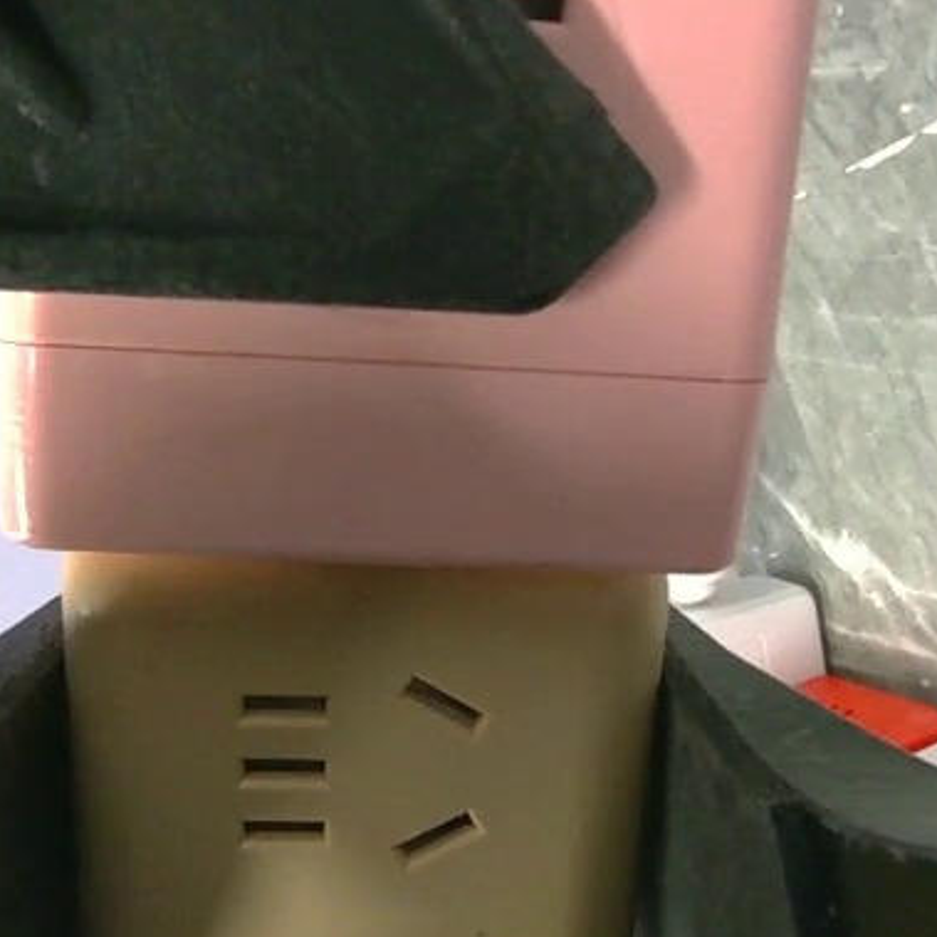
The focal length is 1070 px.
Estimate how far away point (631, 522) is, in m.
0.084
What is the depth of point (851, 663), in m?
0.354
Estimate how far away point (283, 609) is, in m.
0.091
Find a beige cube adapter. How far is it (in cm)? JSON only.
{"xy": [359, 836], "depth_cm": 9.7}
